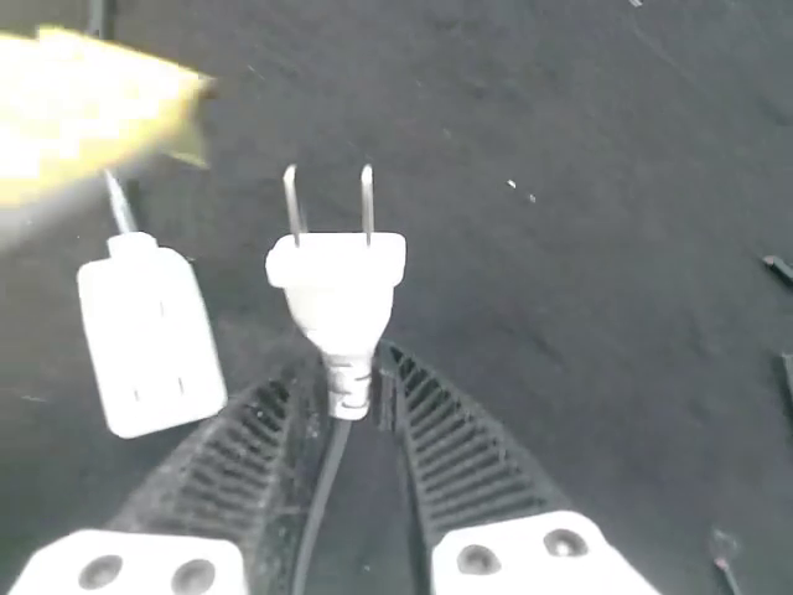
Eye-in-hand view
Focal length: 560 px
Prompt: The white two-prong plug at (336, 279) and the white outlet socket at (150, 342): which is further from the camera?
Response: My answer is the white outlet socket.

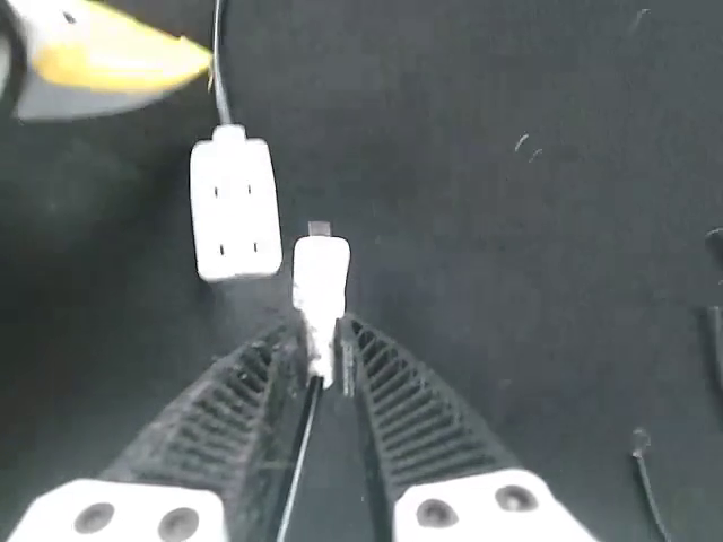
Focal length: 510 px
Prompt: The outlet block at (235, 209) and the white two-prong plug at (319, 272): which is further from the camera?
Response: My answer is the outlet block.

